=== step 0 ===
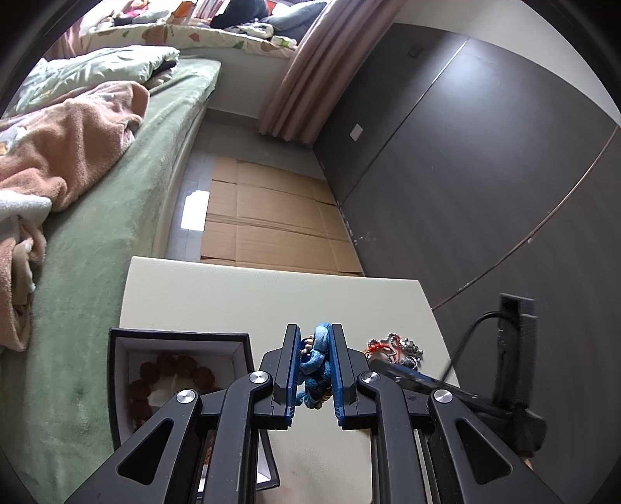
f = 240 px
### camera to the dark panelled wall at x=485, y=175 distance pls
about 56.3 centimetres

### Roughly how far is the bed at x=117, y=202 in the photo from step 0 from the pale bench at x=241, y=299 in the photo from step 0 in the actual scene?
about 21.3 centimetres

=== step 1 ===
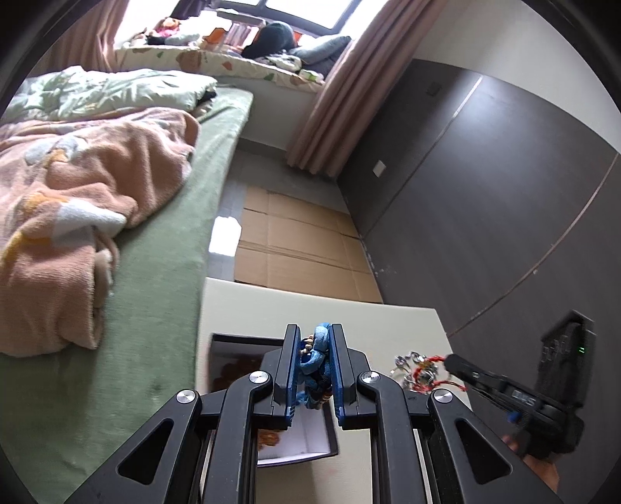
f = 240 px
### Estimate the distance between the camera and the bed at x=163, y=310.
about 22.8 centimetres

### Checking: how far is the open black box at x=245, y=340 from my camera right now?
about 20.1 centimetres

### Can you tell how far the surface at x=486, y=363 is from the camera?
about 57.4 centimetres

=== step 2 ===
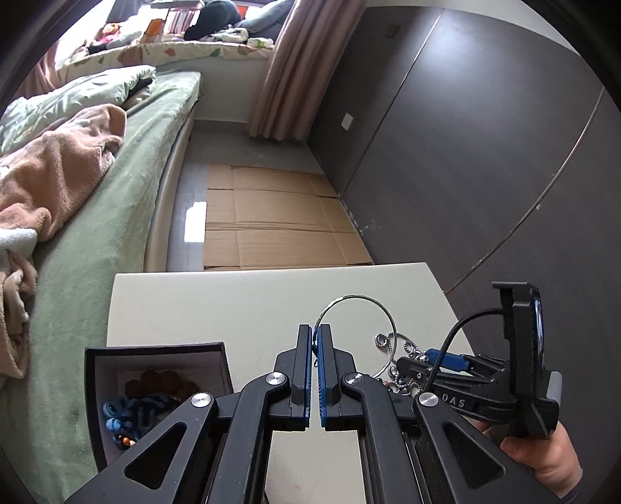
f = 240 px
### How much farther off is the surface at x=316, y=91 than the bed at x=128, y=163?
about 89.3 centimetres

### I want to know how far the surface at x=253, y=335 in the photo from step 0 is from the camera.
about 22.3 centimetres

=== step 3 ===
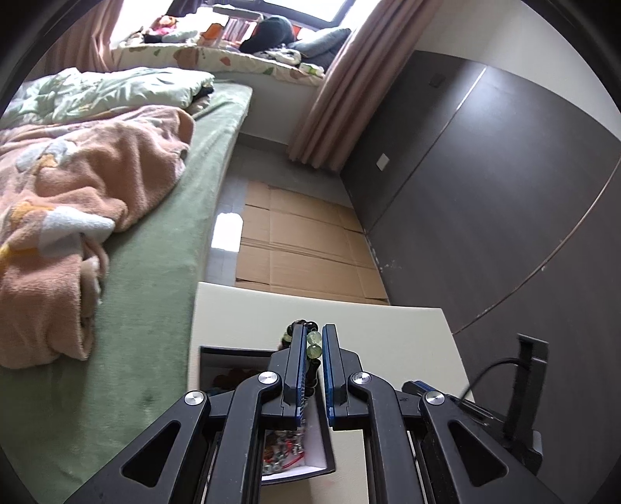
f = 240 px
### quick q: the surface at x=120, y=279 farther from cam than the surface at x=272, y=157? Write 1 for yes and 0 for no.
0

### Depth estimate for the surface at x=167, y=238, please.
about 28.1 centimetres

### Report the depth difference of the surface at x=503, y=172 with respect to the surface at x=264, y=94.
about -62.6 centimetres

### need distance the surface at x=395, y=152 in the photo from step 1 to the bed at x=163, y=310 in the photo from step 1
about 134.3 centimetres

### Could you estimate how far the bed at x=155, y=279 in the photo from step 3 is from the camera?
about 23.8 centimetres

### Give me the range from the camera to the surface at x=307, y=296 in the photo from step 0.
about 28.1 centimetres

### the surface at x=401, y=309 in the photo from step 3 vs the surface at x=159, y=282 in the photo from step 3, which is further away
the surface at x=401, y=309 in the photo from step 3

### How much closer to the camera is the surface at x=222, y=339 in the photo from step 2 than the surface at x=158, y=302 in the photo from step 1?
3.2 centimetres

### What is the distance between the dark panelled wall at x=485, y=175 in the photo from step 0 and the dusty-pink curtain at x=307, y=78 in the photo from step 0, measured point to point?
about 111.9 centimetres

